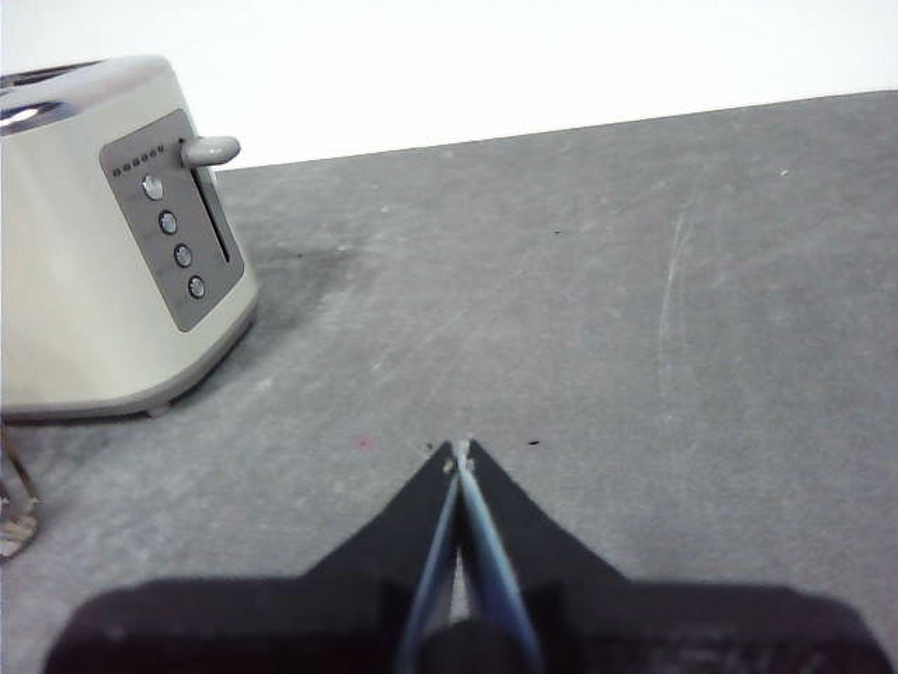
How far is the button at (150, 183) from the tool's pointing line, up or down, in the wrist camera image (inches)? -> The vertical component of the button at (150, 183)'s offset from the gripper axis, in the wrist image, is 0.9 inches up.
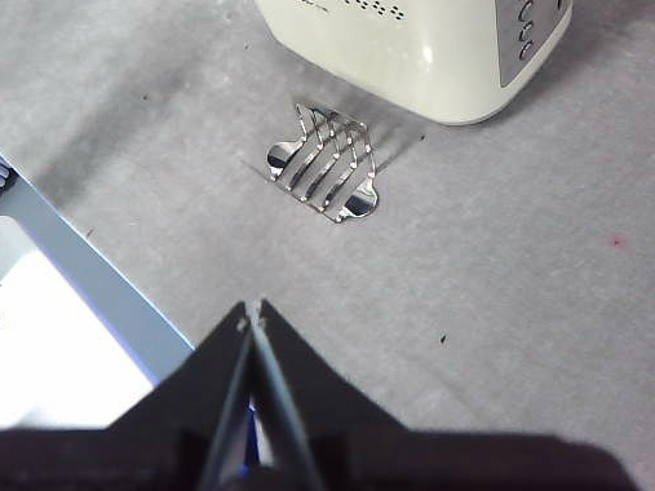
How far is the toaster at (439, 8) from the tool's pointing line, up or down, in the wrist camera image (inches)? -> The vertical component of the toaster at (439, 8)'s offset from the gripper axis, in the wrist image, is 2.2 inches up.
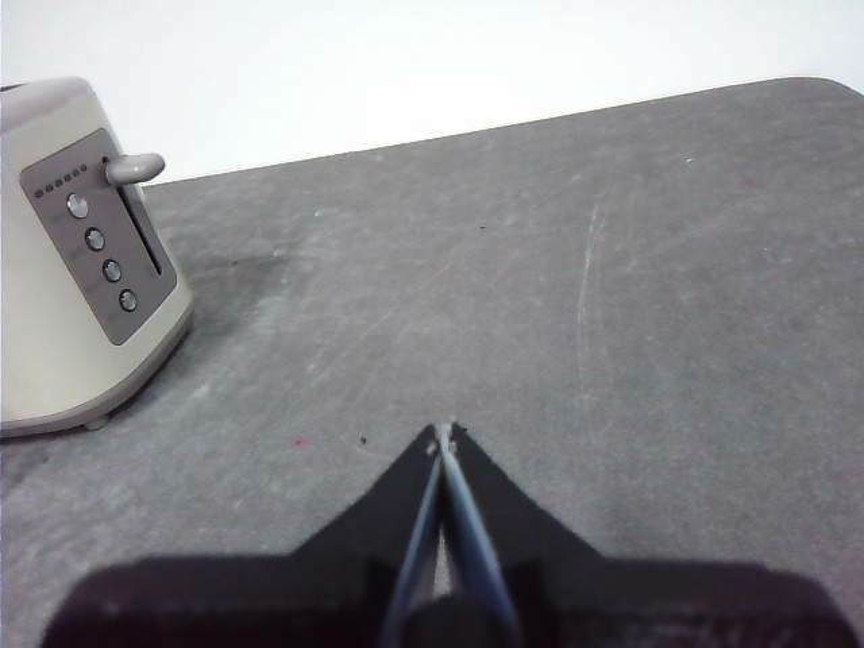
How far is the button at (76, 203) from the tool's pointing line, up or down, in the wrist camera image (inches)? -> The vertical component of the button at (76, 203)'s offset from the gripper axis, in the wrist image, is 0.4 inches up.
